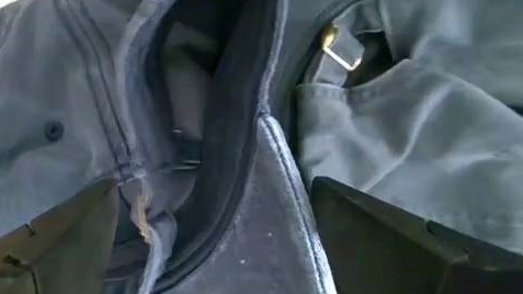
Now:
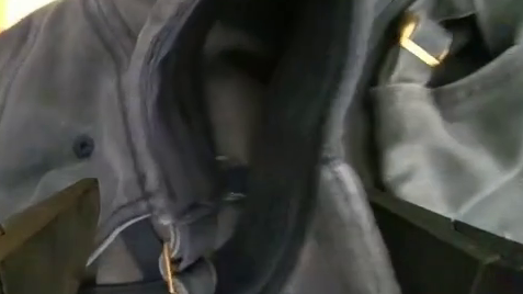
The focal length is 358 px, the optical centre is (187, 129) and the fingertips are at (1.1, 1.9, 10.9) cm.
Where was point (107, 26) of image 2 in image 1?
[77, 23]
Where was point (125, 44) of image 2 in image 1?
[93, 39]
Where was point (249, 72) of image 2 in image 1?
[199, 64]
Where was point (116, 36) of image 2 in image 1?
[85, 32]
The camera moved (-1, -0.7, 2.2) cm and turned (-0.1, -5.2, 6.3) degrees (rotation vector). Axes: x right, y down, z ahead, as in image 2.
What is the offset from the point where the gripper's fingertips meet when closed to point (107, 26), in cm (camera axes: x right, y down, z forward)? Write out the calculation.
Match in image 1: (77, 23)
Lens distortion: too large to triangulate
Estimated depth ≈ 14.5 cm
Right of the camera = (x - centre x) × depth / focal length = (107 - 187) × 14.5 / 358 = -3.2 cm
Down from the camera = (y - centre y) × depth / focal length = (26 - 129) × 14.5 / 358 = -4.2 cm
From the fingertips = (right, down, depth) - fingertips = (-3.2, -4.2, 14.5) - (1.1, 1.9, 10.9) = (-4.3, -6.1, 3.6) cm
If I closed now, would that point be between the fingertips? no
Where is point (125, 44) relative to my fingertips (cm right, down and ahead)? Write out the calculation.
Match in image 1: (93, 39)
Lens distortion: small
With the camera's turn undone = (93, 39) rotated by (0.1, 5.2, -6.3) degrees = (118, 49)
Disparity in x = 118 - 125 = -7 px, too small to triangulate
Estimated depth ≈ 14.3 cm
Right of the camera = (x - centre x) × depth / focal length = (125 - 187) × 14.3 / 358 = -2.5 cm
Down from the camera = (y - centre y) × depth / focal length = (44 - 129) × 14.3 / 358 = -3.4 cm
From the fingertips = (right, down, depth) - fingertips = (-2.5, -3.4, 14.3) - (1.1, 1.9, 10.9) = (-3.6, -5.3, 3.4) cm
If I closed now, would that point be between the fingertips? no
